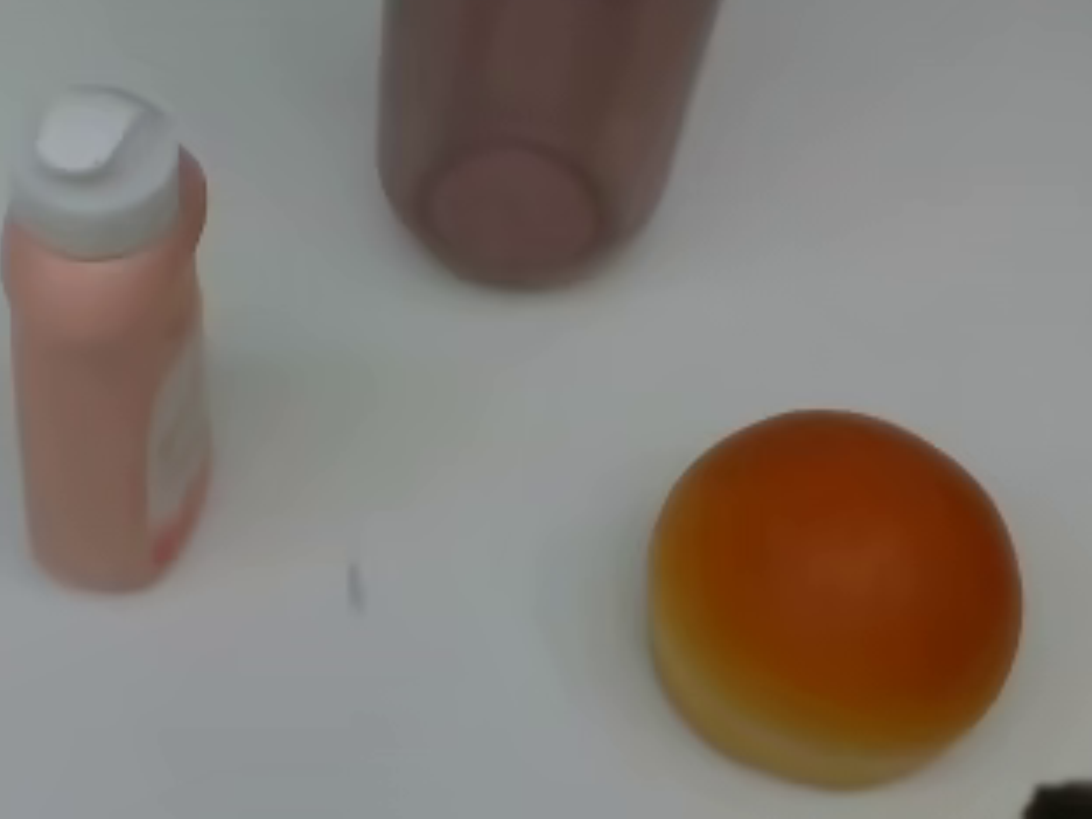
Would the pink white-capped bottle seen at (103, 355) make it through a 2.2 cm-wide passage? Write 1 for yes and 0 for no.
0

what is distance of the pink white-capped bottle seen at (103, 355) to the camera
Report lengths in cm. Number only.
35.2

